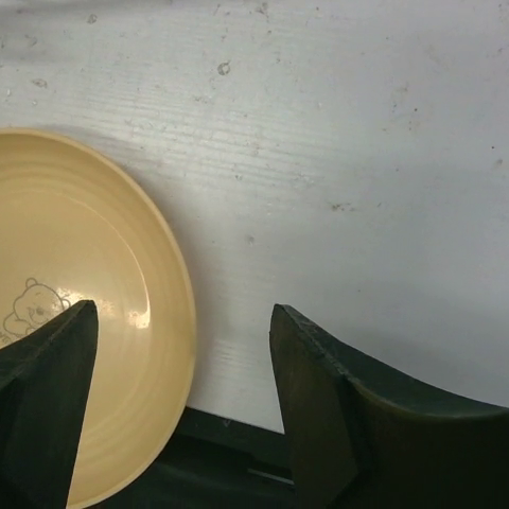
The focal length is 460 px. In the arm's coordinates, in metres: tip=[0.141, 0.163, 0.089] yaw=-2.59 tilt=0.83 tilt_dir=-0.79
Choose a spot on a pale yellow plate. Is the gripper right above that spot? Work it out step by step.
Pale yellow plate: pixel (18, 230)
Where the gripper would land: (226, 278)
Error right in the picture ≈ -0.117 m
Error up in the picture ≈ 0.022 m
Picture right, in the arm's axes = (cos(yaw), sin(yaw)) = (cos(-2.59), sin(-2.59)) = (-0.852, -0.524)
Picture up, in the arm's axes = (-sin(yaw), cos(yaw)) = (0.524, -0.852)
Move = error right × picture right + error up × picture up = -0.117 × (-0.852, -0.524) + 0.022 × (0.524, -0.852) = (0.111, 0.043) m
Goal = tip + move = (0.141, 0.163) + (0.111, 0.043) = (0.252, 0.206) m
Length of the move = √(0.111² + 0.043²) = 0.119 m
Lined up (within 0.02 m)? 0.119 ≥ 0.02, so no
